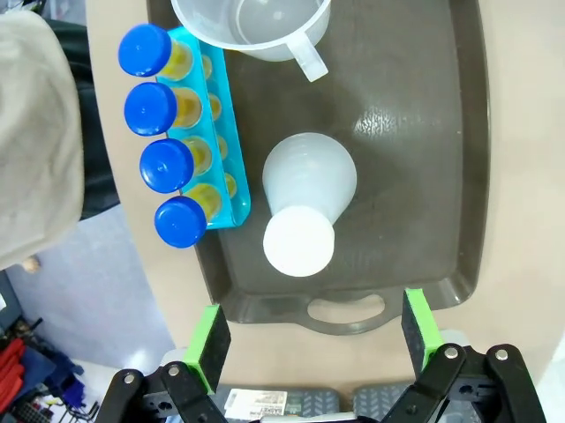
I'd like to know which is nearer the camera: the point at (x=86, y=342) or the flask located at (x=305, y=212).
Closer: the flask located at (x=305, y=212)

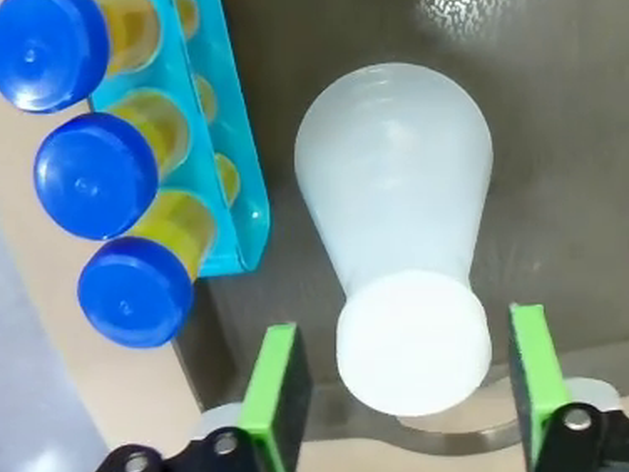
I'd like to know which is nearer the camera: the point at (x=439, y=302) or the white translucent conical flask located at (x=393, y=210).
Closer: the point at (x=439, y=302)

